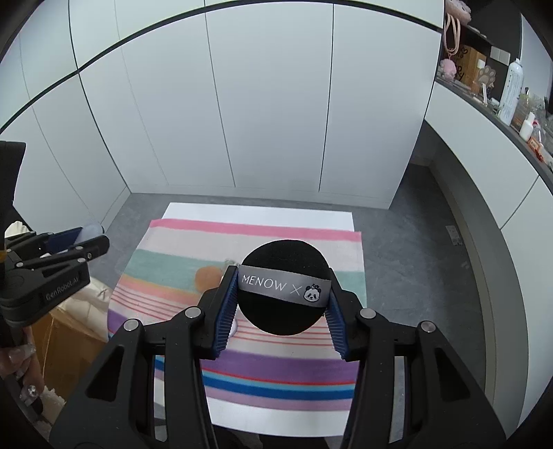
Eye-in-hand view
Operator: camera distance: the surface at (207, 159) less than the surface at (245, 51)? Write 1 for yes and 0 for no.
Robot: 0
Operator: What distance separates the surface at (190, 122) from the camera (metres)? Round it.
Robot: ~0.89 m
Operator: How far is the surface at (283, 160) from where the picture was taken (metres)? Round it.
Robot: ~1.02 m
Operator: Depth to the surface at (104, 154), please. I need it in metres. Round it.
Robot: ~1.03 m
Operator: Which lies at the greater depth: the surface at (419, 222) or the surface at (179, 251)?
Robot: the surface at (419, 222)
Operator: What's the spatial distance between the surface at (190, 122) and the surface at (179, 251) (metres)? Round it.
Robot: ~0.70 m
